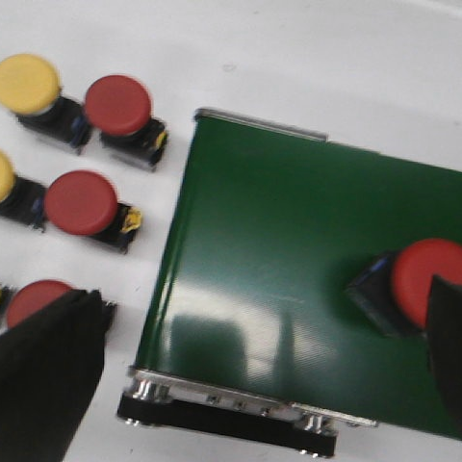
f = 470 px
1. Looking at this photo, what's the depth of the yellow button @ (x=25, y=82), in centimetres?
~26.8 centimetres
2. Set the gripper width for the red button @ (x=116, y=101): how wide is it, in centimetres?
~3.7 centimetres
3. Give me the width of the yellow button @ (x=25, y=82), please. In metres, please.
~0.036 metres
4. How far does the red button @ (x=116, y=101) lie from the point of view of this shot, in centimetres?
~27.0 centimetres
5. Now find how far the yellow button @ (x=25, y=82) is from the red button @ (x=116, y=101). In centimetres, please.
~5.2 centimetres
